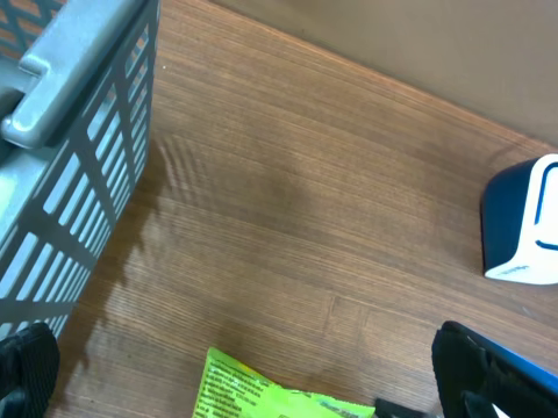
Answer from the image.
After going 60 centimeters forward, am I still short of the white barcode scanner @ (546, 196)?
No
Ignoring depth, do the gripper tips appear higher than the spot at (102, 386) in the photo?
Yes
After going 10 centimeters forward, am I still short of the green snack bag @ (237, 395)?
Yes
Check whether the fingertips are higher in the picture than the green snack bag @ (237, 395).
Yes
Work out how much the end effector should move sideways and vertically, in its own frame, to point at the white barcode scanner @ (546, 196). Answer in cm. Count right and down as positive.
[28.6, 7.4]
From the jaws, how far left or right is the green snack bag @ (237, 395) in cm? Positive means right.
-0.8
